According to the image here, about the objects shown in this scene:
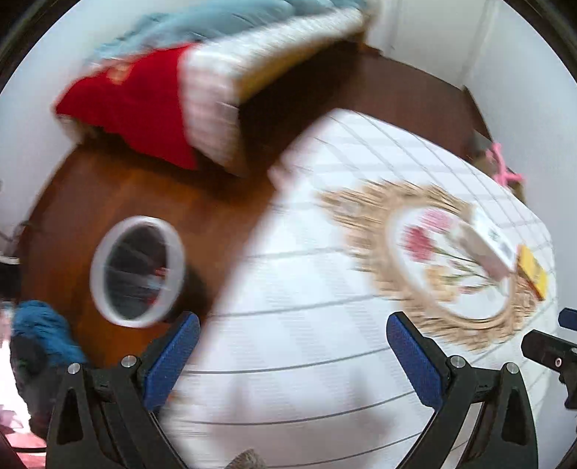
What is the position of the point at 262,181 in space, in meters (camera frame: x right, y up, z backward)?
(-0.094, 0.196, -0.823)

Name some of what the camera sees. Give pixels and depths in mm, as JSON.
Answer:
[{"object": "bin", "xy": [138, 272], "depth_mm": 520}, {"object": "tabletop", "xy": [290, 365], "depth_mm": 185}]

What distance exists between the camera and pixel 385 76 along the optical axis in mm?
1340

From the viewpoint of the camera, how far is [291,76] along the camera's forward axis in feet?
4.04

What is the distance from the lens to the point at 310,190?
10.70 inches

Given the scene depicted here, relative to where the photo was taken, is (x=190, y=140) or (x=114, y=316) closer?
(x=114, y=316)

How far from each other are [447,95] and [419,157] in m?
1.90

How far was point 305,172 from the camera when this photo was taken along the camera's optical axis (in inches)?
11.27

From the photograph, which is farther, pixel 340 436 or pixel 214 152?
pixel 214 152

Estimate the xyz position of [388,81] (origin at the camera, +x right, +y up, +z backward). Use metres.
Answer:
(0.736, 1.158, -1.299)

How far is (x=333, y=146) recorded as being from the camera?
309 millimetres

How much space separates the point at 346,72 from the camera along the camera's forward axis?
4.297ft

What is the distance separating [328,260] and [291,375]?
0.397 ft

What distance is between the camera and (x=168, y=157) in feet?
2.45

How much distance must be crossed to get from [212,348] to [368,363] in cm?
15.2

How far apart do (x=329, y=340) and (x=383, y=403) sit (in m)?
0.09

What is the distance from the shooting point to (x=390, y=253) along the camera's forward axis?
0.23m

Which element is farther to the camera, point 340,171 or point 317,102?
point 317,102
